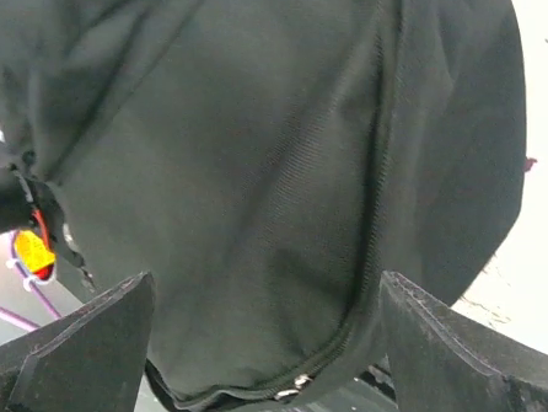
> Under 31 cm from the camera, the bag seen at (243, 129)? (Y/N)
Y.
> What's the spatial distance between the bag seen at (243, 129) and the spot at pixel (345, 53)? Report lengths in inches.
Approximately 2.1 in.
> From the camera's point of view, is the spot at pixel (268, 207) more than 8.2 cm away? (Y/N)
Y.
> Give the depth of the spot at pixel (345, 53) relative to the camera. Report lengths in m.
Approximately 0.171 m.
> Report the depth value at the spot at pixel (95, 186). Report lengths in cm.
Approximately 27.2 cm.
